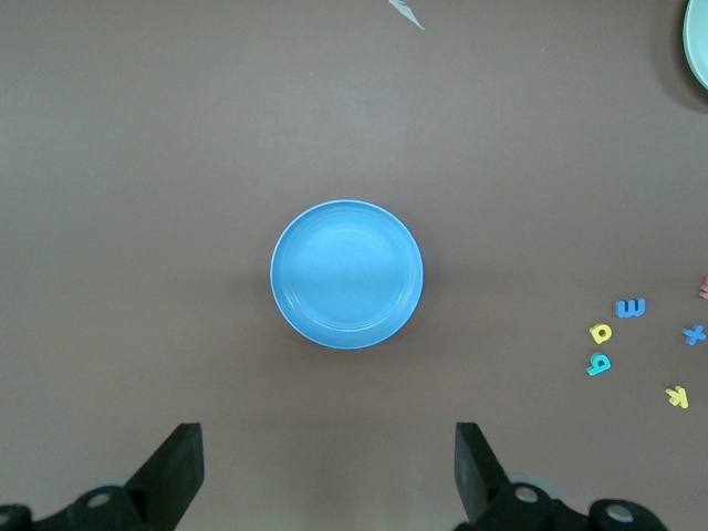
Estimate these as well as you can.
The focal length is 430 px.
Prompt: What's the image-vertical offset of the blue plate seen at column 347, row 262 from the gripper's line in the wrist camera? [mm]
Response: Moving 37 mm up aligns it.

Prompt: How far away along the pointing direction is the blue plate seen at column 347, row 262 from the gripper fingertips? [mm]
Response: Around 411 mm to go.

